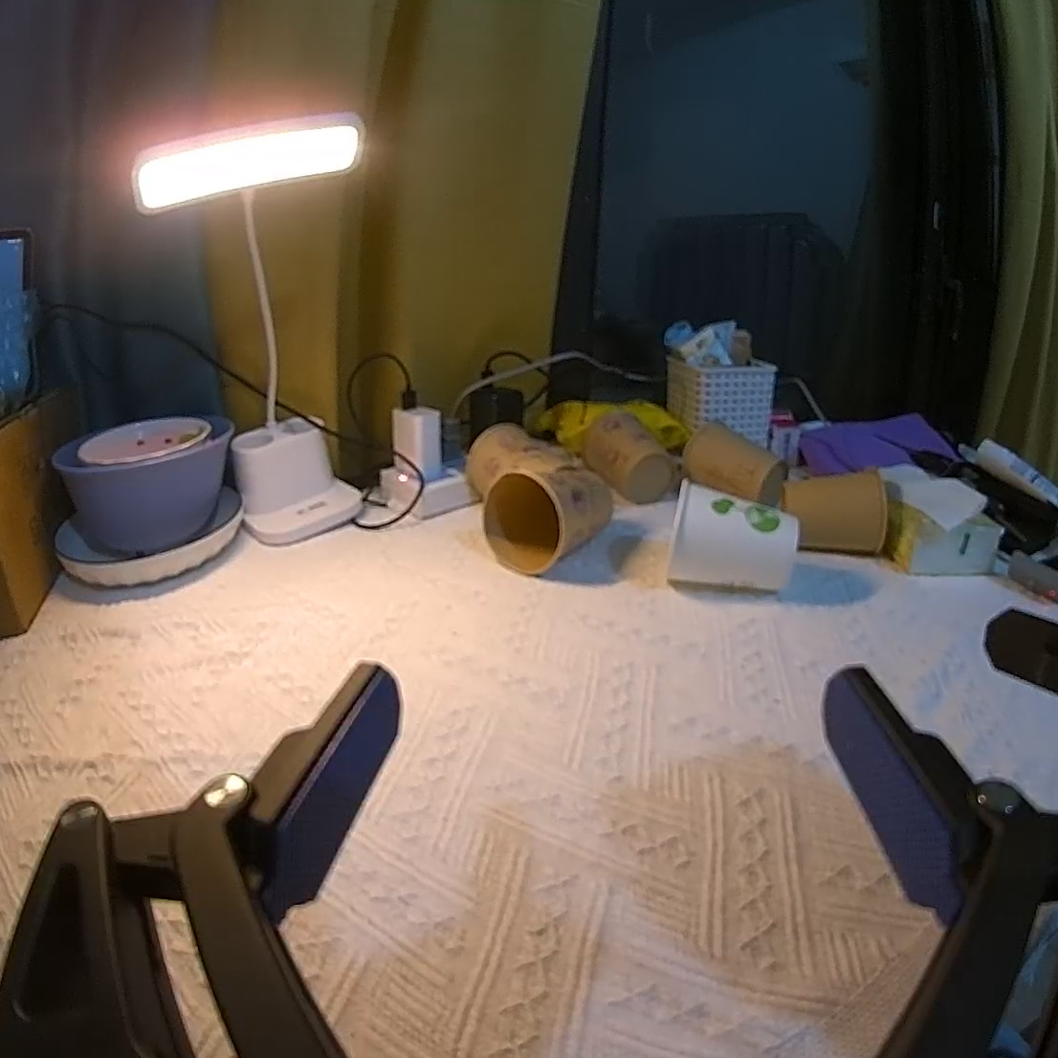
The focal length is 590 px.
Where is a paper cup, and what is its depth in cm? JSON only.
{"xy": [736, 543], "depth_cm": 36.9}
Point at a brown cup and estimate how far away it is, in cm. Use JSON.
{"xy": [842, 514], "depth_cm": 42.9}
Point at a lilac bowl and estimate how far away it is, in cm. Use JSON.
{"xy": [145, 505], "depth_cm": 32.2}
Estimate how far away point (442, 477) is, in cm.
50.7
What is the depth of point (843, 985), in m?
0.139
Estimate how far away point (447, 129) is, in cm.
42.7
